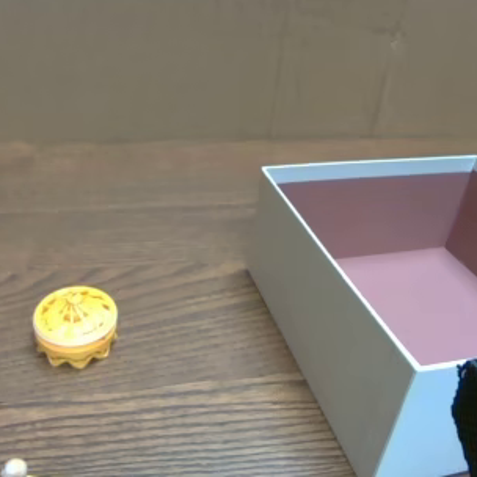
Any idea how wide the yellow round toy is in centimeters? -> ~4.9 centimeters
